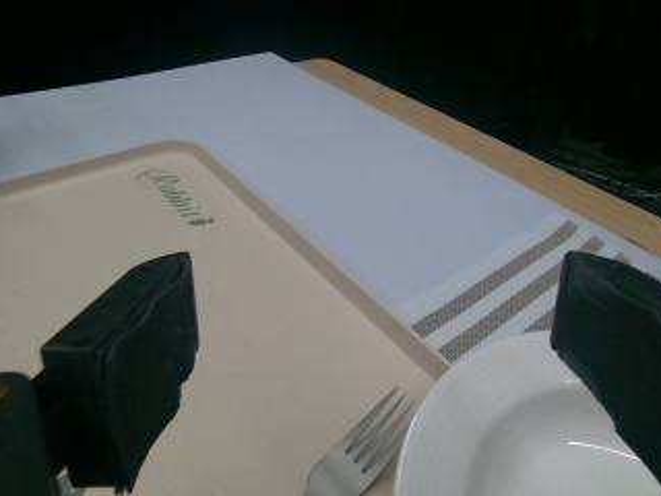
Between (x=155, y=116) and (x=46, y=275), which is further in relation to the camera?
(x=155, y=116)

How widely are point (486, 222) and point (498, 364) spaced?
0.584 feet

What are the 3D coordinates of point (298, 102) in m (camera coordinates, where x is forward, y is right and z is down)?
(0.549, -0.039, -0.178)

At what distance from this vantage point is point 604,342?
78mm

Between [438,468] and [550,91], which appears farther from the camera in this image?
[550,91]

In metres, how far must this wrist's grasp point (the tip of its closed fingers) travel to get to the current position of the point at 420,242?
0.25

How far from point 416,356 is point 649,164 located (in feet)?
5.69

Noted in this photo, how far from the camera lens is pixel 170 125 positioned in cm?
48.5

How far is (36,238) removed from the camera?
1.075ft

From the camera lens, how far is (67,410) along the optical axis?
0.202ft

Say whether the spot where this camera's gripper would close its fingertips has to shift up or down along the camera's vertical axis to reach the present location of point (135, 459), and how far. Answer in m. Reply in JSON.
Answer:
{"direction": "down", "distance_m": 0.025}

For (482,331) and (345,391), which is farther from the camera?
(482,331)

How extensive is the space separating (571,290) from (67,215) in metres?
0.37

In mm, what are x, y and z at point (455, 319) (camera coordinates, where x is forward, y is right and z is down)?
(289, 81, 46)

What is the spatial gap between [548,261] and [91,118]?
1.555ft

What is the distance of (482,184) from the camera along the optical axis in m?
0.42

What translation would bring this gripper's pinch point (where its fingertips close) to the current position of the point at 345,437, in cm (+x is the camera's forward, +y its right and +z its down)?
(10.6, -0.2, 8.6)

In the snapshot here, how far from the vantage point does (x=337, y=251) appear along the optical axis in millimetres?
337

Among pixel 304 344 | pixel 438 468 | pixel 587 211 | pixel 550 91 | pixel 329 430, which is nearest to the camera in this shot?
pixel 438 468

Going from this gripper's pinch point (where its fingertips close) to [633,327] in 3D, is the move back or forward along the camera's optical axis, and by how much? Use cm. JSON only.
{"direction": "back", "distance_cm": 4.0}

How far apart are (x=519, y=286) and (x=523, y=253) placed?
4.0 cm

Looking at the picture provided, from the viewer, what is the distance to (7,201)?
1.189 feet

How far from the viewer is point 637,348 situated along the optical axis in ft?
0.23

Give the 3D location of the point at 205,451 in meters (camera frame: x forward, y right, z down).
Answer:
(0.214, -0.060, 0.097)

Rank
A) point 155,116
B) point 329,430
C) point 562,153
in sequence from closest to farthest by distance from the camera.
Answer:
point 329,430 → point 155,116 → point 562,153

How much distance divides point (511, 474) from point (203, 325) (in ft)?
0.60

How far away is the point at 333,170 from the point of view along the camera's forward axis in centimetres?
42.7
